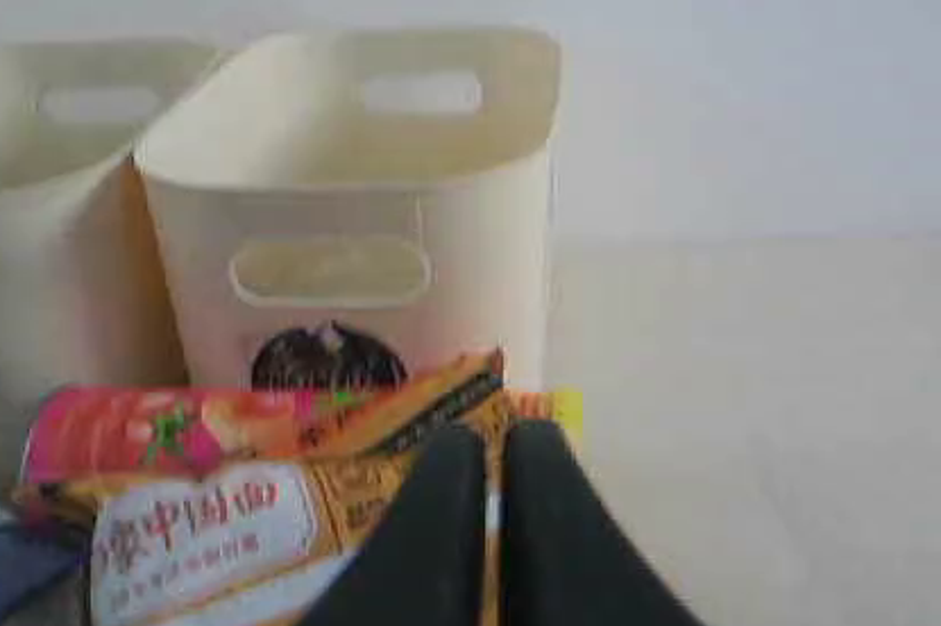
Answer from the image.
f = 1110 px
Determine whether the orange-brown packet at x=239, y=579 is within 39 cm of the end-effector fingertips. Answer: yes
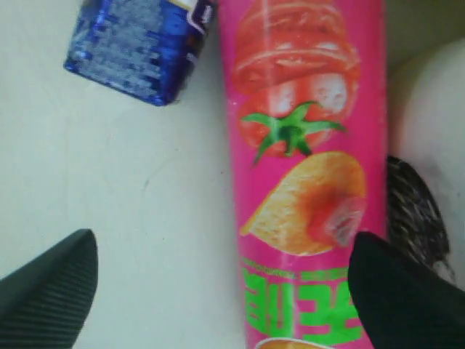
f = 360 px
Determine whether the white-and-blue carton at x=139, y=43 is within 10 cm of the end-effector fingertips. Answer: yes
